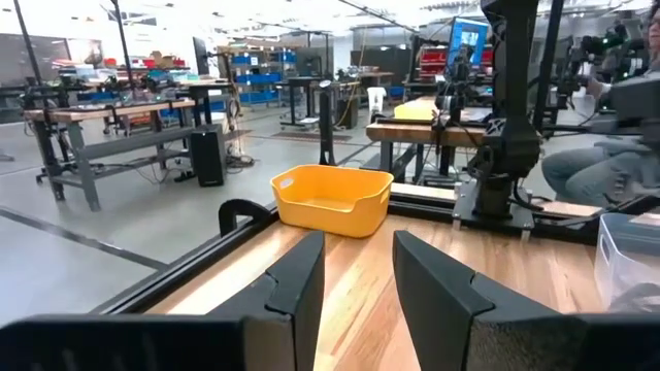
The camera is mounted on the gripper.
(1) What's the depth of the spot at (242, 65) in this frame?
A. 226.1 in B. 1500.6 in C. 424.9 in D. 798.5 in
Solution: A
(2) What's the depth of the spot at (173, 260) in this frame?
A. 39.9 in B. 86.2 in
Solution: B
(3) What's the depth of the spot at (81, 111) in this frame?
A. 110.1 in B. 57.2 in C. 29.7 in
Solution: A
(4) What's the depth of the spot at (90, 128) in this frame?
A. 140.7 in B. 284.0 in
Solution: A
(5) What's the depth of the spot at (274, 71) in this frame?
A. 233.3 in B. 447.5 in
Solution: A
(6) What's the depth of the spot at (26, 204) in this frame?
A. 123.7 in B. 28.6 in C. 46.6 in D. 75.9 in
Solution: A
